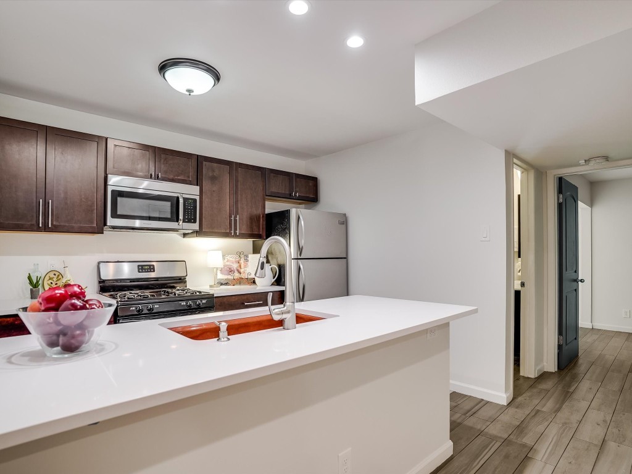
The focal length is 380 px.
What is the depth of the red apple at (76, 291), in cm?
112.2
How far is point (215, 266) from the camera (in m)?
3.830
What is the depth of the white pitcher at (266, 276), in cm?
391.6
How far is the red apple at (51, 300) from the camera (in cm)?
106.2
